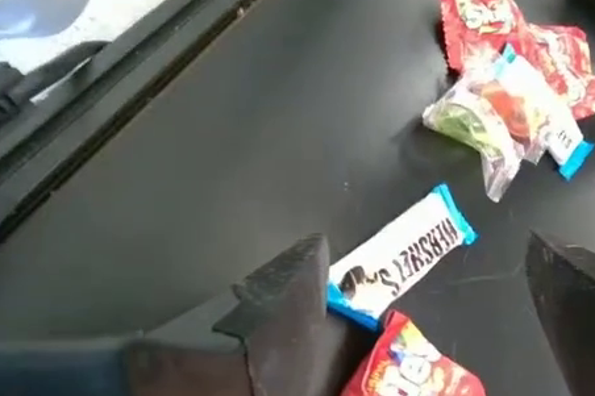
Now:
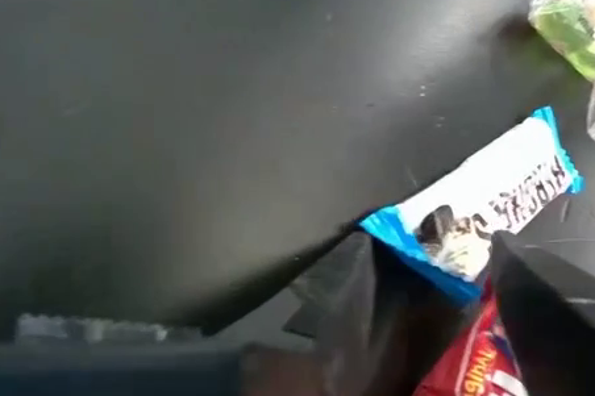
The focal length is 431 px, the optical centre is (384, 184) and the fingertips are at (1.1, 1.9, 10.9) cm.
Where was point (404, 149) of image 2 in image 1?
[334, 228]
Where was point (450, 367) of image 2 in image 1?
[363, 368]
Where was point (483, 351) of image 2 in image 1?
[382, 360]
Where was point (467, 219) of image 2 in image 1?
[375, 273]
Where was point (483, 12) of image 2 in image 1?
[395, 119]
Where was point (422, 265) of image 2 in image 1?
[341, 307]
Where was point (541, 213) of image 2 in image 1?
[441, 262]
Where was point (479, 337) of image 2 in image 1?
[380, 351]
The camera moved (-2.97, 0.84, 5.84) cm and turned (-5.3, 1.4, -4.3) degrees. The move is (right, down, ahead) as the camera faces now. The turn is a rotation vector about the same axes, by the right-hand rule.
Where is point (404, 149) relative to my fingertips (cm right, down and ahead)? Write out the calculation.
Match in image 1: (334, 228)
Lens distortion: small
Without the rotation = (334, 228) rotated by (5.3, -1.4, 4.3) degrees = (322, 184)
Parallax in x = 322 − 404 = -82 px
Pixels from centre = 322 − 384 = -62 px
Depth = (focal length × move right − pixels from centre × move ahead) ÷ parallax = (431 × (-2.97) − (-62) × 5.84) ÷ (-82) = (-1280.07 − (-362.08)) ÷ (-82) = -917.99 ÷ (-82) = 11.2 cm
Right of the camera = (x − centre x) × depth ÷ focal length = (404 − 384) × 11.2 ÷ 431 = 0.5 cm
Down from the camera = (y − centre y) × depth ÷ focal length = (149 − 184) × 11.2 ÷ 431 = -0.9 cm
Offset = (right, down, depth) − fingertips = (0.5, -0.9, 11.2) − (1.1, 1.9, 10.9) = (-0.6, -2.8, 0.3) cm
Would closing now pinch that exact spot? no
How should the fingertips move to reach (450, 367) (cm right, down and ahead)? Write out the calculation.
Match in image 1: (363, 368)
Lens distortion: small
Without the rotation = (363, 368) rotated by (5.3, -1.4, 4.3) degrees = (341, 320)
Parallax in x = 341 − 450 = -109 px
Pixels from centre = 341 − 384 = -43 px
Depth = (focal length × move right − pixels from centre × move ahead) ÷ parallax = (431 × (-2.97) − (-43) × 5.84) ÷ (-109) = (-1280.07 − (-251.12)) ÷ (-109) = -1028.95 ÷ (-109) = 9.4 cm
Right of the camera = (x − centre x) × depth ÷ focal length = (450 − 384) × 9.4 ÷ 431 = 1.4 cm
Down from the camera = (y − centre y) × depth ÷ focal length = (367 − 184) × 9.4 ÷ 431 = 4.0 cm
Offset = (right, down, depth) − fingertips = (1.4, 4.0, 9.4) − (1.1, 1.9, 10.9) = (0.3, 2.1, -1.5) cm
Would closing now pinch that exact spot? maybe
